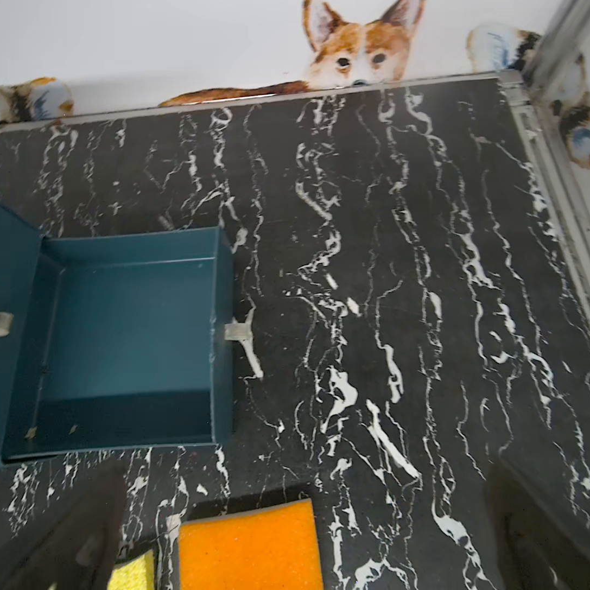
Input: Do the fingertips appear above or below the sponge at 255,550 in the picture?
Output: above
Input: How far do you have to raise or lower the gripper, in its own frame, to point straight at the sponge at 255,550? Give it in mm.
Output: 240 millimetres down
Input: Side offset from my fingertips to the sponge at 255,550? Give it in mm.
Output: 44 millimetres left
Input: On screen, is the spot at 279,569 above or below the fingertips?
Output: below
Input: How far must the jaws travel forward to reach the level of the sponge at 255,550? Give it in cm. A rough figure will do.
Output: 11 centimetres
